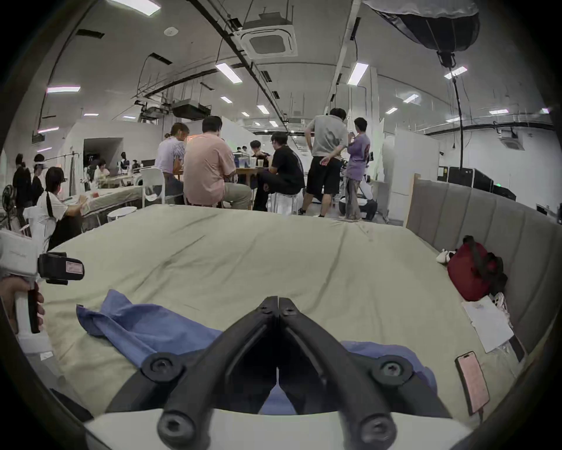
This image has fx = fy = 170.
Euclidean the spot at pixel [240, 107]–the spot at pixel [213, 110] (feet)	4
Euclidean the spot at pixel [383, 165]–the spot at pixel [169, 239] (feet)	12
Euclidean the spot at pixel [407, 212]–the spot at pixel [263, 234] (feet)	3
